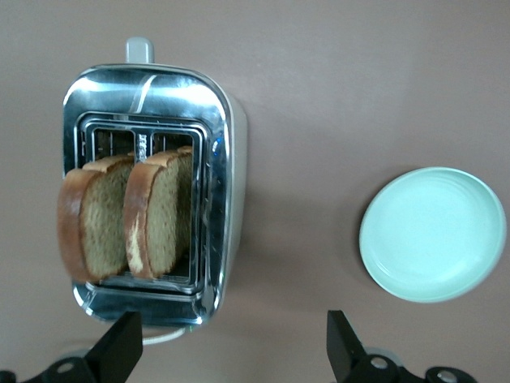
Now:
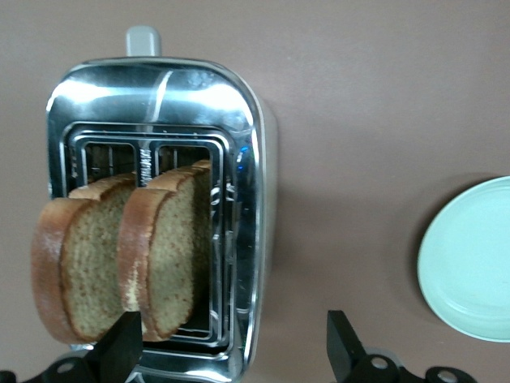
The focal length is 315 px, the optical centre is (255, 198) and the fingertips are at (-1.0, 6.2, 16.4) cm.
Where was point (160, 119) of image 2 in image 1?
[155, 112]
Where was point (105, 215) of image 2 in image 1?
[109, 184]
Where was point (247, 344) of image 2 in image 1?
[217, 288]
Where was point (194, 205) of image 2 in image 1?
[178, 180]
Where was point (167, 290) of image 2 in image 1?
[158, 240]
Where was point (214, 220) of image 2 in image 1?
[194, 190]
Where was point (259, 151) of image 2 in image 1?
[229, 139]
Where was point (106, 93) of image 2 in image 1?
[113, 90]
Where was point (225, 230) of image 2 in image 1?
[202, 198]
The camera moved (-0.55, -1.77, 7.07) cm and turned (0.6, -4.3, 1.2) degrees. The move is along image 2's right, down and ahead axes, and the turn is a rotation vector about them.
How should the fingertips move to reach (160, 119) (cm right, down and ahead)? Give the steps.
Same point in image 1: (155, 112)
Lens distortion: small
With the camera's turn undone = (155, 112) rotated by (-0.6, 4.3, -1.2) degrees = (179, 119)
Parallax in x = 179 - 160 = 19 px
Pixels from centre = 179 - 255 = -76 px
Depth = (focal length * move right - pixels from centre * move ahead) / parallax = (315 * (-0.55) - (-76) * 7.07) / 19 = (-173.25 - (-537.32)) / 19 = 364.07 / 19 = 19.2 cm
Right of the camera = (x - centre x) * depth / focal length = (160 - 255) * 19.2 / 315 = -5.8 cm
Down from the camera = (y - centre y) * depth / focal length = (119 - 198) * 19.2 / 315 = -4.8 cm
Offset = (right, down, depth) - fingertips = (-5.8, -4.8, 19.2) - (-1.0, 6.2, 16.4) = (-4.8, -11.0, 2.8) cm
Is that point where the fingertips would close? no
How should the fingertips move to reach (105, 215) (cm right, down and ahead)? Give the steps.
Same point in image 1: (109, 184)
Lens distortion: small
With the camera's turn undone = (109, 184) rotated by (-0.6, 4.3, -1.2) degrees = (137, 190)
Parallax in x = 137 - 105 = 32 px
Pixels from centre = 137 - 255 = -118 px
Depth = (focal length * move right - pixels from centre * move ahead) / parallax = (315 * (-0.55) - (-118) * 7.07) / 32 = (-173.25 - (-834.26)) / 32 = 661.01 / 32 = 20.7 cm
Right of the camera = (x - centre x) * depth / focal length = (105 - 255) * 20.7 / 315 = -9.9 cm
Down from the camera = (y - centre y) * depth / focal length = (215 - 198) * 20.7 / 315 = 1.1 cm
Offset = (right, down, depth) - fingertips = (-9.9, 1.1, 20.7) - (-1.0, 6.2, 16.4) = (-8.9, -5.1, 4.3) cm
Is that point where the fingertips would close? no
